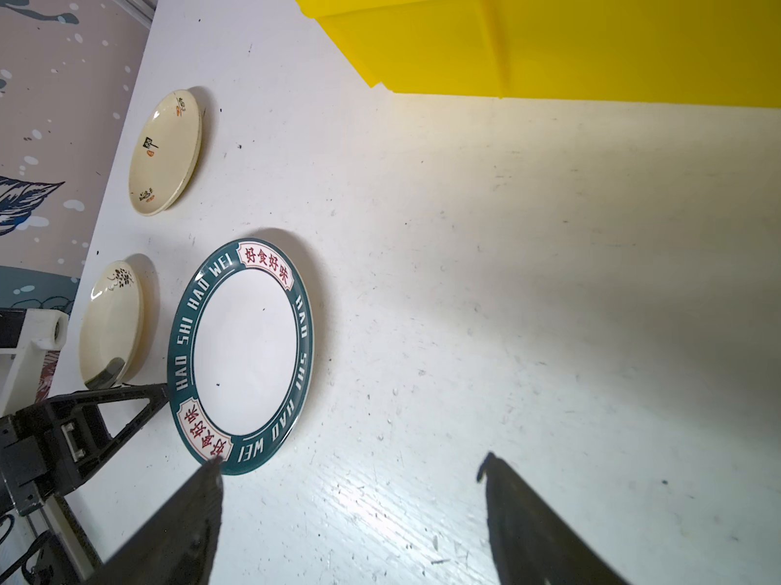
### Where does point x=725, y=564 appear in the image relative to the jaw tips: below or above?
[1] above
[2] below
2

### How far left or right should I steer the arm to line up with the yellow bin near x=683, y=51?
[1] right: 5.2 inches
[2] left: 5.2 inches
1

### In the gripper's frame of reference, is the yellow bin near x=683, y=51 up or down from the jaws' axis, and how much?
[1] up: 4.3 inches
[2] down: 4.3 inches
1

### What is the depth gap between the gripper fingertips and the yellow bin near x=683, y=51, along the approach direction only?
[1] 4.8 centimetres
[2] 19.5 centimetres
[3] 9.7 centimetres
3

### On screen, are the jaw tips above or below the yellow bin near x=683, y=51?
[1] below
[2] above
1

